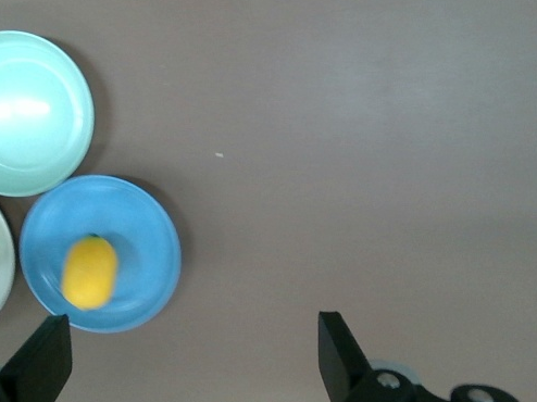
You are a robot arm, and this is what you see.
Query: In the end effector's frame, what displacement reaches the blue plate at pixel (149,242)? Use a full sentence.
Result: The fingertips will meet the blue plate at pixel (149,242) after a gripper-frame move of 7.6cm left, 7.4cm down and 35.2cm forward.
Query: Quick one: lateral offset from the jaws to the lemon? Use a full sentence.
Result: To be in line with the lemon, the fingertips should slide 13.6cm left.
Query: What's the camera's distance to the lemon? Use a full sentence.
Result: The distance between the lens and the lemon is 47.4cm.
